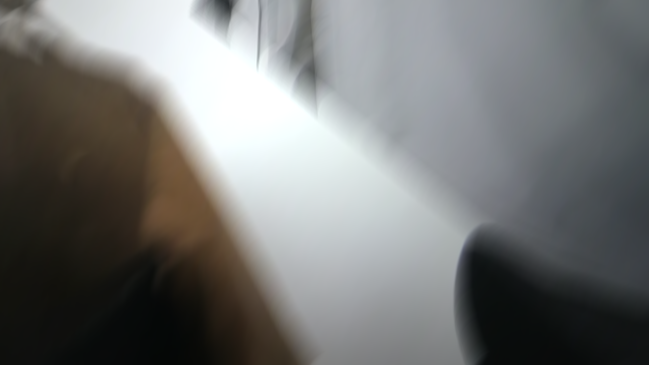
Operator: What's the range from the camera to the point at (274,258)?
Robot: 0.388 metres.
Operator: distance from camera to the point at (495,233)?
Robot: 1.229 metres.
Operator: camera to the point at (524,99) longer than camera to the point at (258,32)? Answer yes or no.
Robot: No.
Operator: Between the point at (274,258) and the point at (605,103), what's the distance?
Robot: 0.895 metres.
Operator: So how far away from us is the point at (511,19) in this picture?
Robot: 1.029 metres.
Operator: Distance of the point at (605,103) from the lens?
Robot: 0.988 metres.
